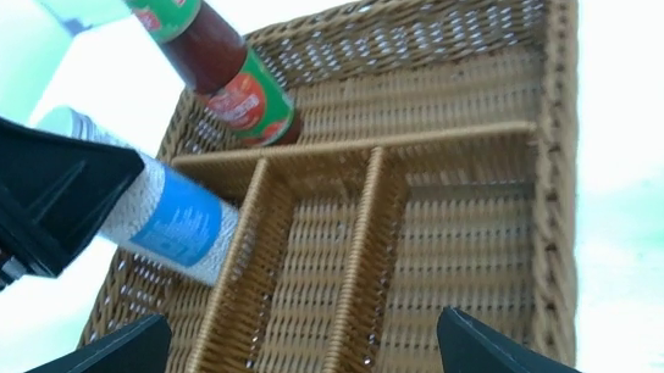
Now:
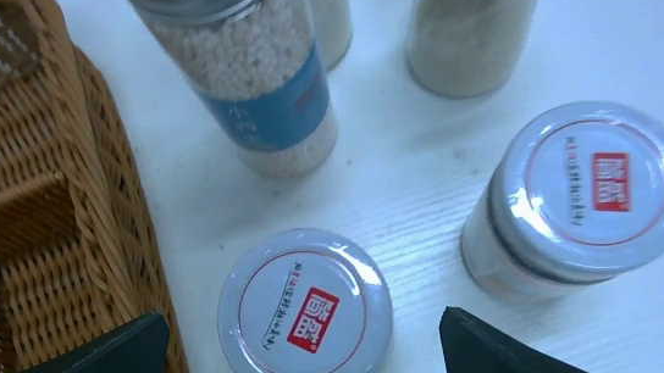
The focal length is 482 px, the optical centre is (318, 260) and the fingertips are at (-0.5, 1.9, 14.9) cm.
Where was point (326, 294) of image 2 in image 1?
out of view
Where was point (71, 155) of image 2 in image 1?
[550, 112]
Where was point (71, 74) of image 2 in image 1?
[573, 44]
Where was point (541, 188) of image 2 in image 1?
out of view
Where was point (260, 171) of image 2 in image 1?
out of view
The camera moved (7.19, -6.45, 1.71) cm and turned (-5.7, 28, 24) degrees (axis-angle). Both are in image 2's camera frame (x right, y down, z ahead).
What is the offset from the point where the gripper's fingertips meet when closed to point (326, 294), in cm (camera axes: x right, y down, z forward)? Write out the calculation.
Match in image 1: out of view, so can't triangulate
Depth ≈ 19.7 cm
Right of the camera = (x - centre x) · depth / focal length = (326 - 318) · 19.7 / 482 = 0.3 cm
Down from the camera = (y - centre y) · depth / focal length = (294 - 260) · 19.7 / 482 = 1.4 cm
Offset = (right, down, depth) - fingertips = (0.3, 1.4, 19.7) - (-0.5, 1.9, 14.9) = (0.8, -0.5, 4.8) cm
Between the fingers? no
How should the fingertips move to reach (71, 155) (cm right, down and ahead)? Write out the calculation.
Match in image 1: (550, 112)
Lens distortion: small
Corrected for the turn = (550, 112) rotated by (5.7, -28, -24) degrees = (223, 39)
Disparity in x = 223 - 71 = 152 px
Pixels from centre = 223 - 318 = -95 px
Depth = (focal length · move right - pixels from centre · move ahead) / disparity = (482 · 7.19 - (-95) · 1.71) / 152 = (3465.58 - (-162.45)) / 152 = 3628.03 / 152 = 23.9 cm
Right of the camera ≈ -12.4 cm
Down from the camera ≈ -5.3 cm
Offset = (right, down, depth) - fingertips = (-12.4, -5.3, 23.9) - (-0.5, 1.9, 14.9) = (-11.9, -7.2, 9.0) cm
Between the fingers? no
